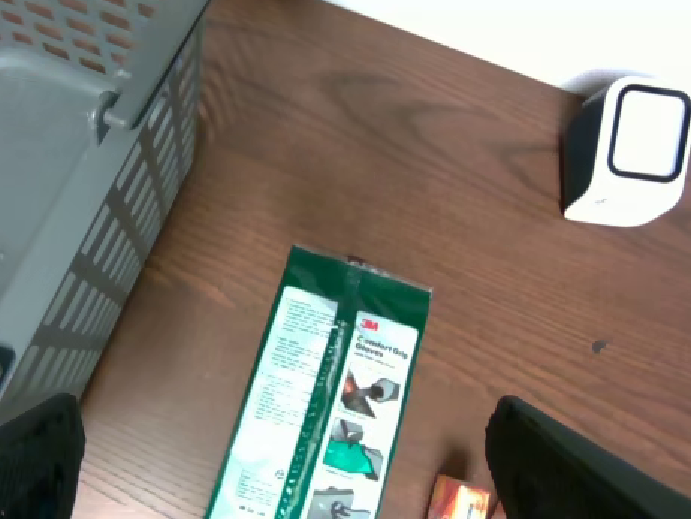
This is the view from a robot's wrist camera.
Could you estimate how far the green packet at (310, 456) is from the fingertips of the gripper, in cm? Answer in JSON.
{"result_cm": 33.8}

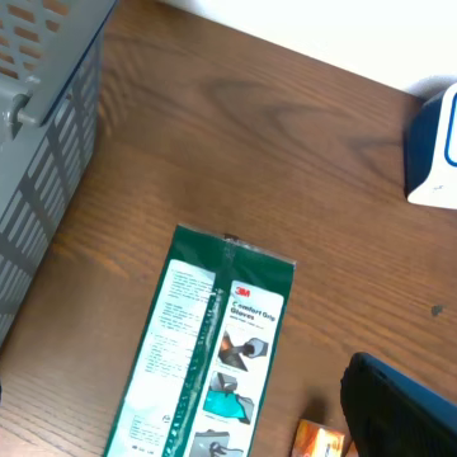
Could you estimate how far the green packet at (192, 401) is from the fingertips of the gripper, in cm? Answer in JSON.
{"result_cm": 33.9}

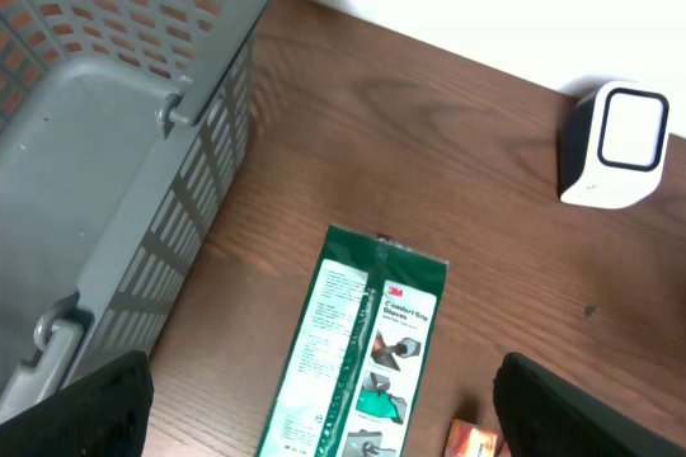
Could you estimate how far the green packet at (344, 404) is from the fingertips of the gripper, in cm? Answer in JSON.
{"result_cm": 33.8}

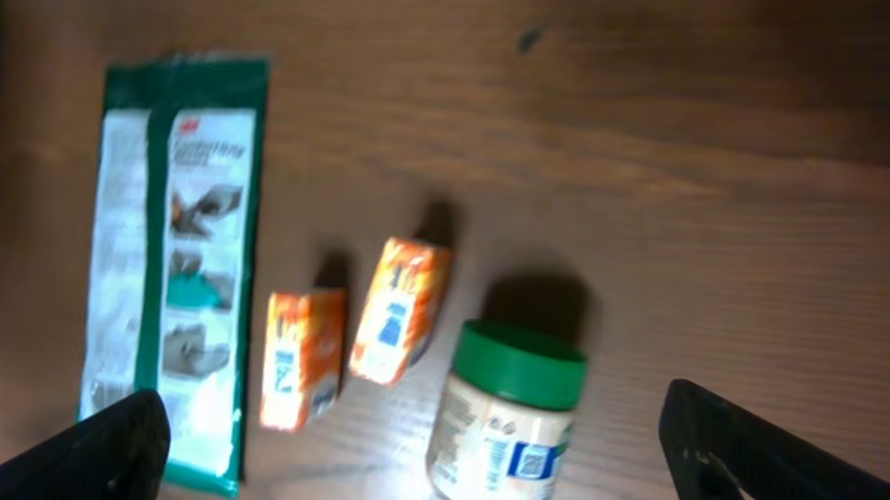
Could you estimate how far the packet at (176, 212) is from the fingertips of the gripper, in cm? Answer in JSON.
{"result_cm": 29.5}

